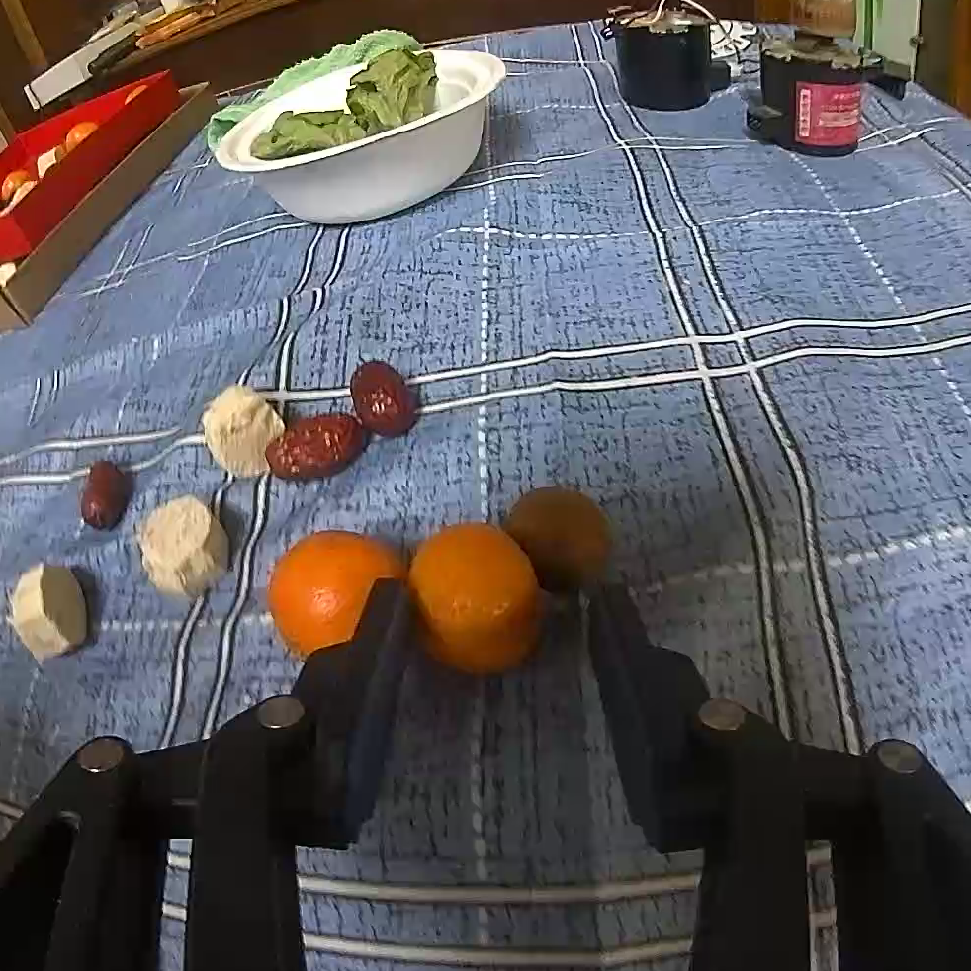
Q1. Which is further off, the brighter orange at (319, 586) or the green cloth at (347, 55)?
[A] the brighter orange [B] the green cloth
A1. B

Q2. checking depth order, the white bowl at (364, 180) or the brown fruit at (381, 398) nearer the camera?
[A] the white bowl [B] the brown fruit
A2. B

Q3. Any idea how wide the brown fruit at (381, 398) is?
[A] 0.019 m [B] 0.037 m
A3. A

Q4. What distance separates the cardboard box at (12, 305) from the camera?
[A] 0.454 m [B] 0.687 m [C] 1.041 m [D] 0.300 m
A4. D

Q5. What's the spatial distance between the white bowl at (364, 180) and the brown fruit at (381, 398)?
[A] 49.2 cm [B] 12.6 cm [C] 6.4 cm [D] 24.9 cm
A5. B

